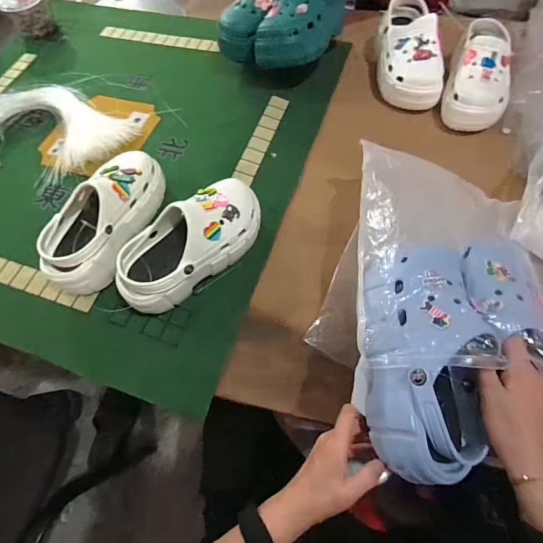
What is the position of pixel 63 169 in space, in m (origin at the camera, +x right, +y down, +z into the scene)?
(-0.388, -0.189, 0.670)

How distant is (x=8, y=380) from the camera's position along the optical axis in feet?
3.798

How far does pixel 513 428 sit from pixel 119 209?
551mm

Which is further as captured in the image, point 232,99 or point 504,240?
point 232,99

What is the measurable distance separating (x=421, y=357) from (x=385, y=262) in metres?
0.122

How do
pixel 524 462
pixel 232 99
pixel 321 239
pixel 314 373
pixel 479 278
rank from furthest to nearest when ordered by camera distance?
pixel 232 99, pixel 321 239, pixel 314 373, pixel 479 278, pixel 524 462

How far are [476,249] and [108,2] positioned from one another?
1.068 meters

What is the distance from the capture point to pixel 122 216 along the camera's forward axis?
21.60 inches

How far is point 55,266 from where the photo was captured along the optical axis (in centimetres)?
53.0

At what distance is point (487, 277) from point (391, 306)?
0.127 meters

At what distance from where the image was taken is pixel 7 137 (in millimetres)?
721

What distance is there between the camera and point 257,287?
0.555 m

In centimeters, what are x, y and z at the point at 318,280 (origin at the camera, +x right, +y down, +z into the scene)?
(7.3, 1.3, 55.7)

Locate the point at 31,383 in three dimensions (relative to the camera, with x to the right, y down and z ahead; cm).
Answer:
(-78.4, 36.6, 117.7)

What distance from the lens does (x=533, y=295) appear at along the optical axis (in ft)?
1.342

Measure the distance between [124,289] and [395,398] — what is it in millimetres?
370

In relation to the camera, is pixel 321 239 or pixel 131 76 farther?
pixel 131 76

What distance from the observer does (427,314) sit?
37.5 centimetres

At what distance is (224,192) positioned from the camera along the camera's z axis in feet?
1.811

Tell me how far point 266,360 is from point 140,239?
0.249m

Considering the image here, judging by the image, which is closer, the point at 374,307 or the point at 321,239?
the point at 374,307

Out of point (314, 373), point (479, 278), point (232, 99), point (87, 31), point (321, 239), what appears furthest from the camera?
point (87, 31)

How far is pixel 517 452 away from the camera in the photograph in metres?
0.326
